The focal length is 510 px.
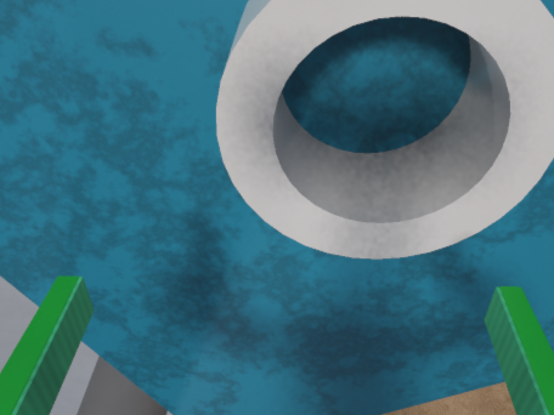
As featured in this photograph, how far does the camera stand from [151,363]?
329 mm

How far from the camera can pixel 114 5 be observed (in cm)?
19.0

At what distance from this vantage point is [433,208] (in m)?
0.185

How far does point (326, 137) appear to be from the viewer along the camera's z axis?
221 mm

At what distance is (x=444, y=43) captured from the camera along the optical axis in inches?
7.56

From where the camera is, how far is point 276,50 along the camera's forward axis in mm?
148

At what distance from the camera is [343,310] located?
0.290 metres

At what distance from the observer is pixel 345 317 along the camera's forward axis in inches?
11.57

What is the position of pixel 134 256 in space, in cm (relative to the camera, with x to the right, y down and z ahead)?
(-7.4, 2.5, 27.1)

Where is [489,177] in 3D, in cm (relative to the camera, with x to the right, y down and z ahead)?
(7.3, -1.0, 17.2)

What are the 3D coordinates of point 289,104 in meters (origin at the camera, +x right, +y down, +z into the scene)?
(0.006, -0.043, 0.212)

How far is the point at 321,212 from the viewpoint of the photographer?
0.608 ft
